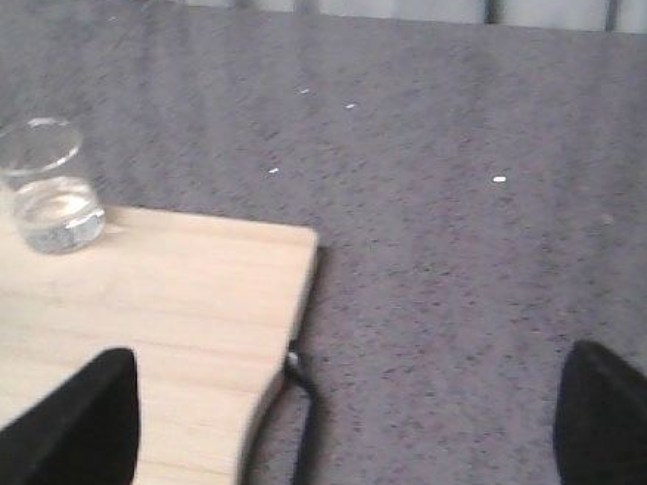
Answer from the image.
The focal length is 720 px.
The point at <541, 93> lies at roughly 57 centimeters from the camera.
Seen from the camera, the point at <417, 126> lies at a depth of 54 centimeters.
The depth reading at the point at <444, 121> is 54 centimeters.
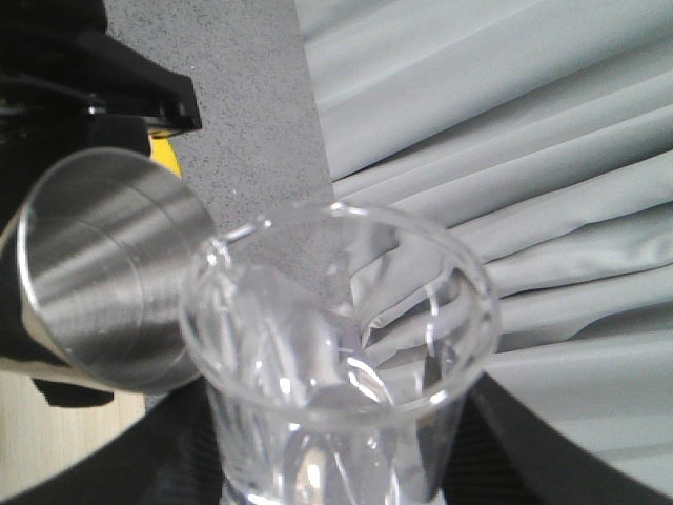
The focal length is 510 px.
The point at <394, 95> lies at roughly 60 centimeters from the camera.
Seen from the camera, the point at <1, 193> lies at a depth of 12 centimeters.
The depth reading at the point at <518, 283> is 50 centimeters.
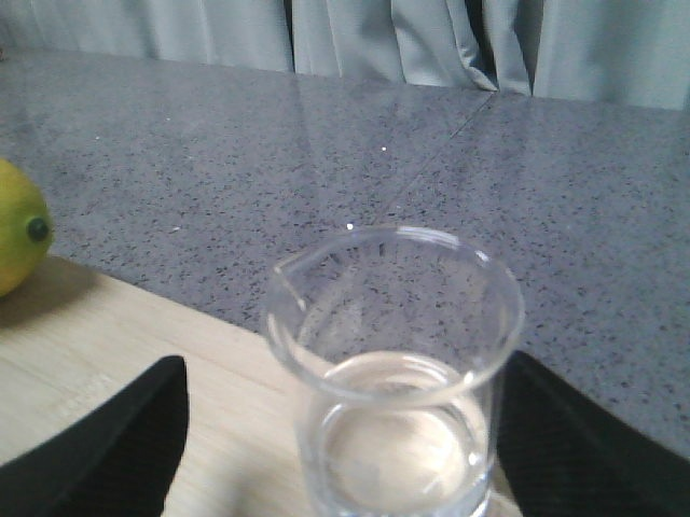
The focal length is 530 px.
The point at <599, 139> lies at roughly 34 centimeters from the camera.
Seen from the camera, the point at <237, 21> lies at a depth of 52 centimeters.
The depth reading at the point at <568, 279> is 22 centimeters.
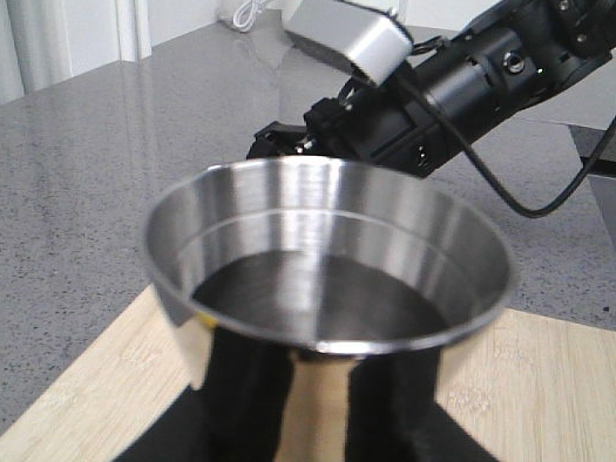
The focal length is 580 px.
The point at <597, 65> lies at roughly 33 centimeters from the camera.
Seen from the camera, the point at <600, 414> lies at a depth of 28 centimeters.
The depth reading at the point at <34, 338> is 32 centimeters.
